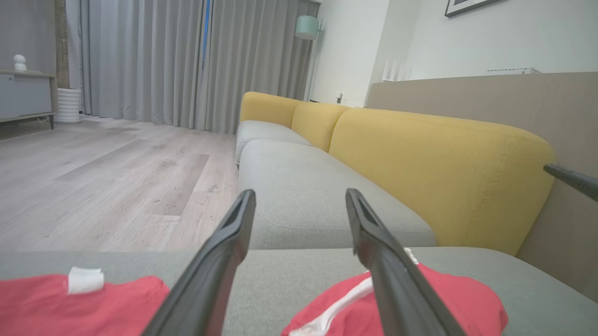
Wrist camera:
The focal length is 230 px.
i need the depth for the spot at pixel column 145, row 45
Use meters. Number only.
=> 2.80
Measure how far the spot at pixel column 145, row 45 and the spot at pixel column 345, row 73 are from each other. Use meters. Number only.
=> 2.57
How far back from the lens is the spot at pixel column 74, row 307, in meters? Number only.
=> 0.18
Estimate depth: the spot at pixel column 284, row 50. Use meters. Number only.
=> 3.24
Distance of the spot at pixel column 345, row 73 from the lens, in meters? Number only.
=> 2.19
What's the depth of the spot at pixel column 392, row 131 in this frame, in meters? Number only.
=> 1.04
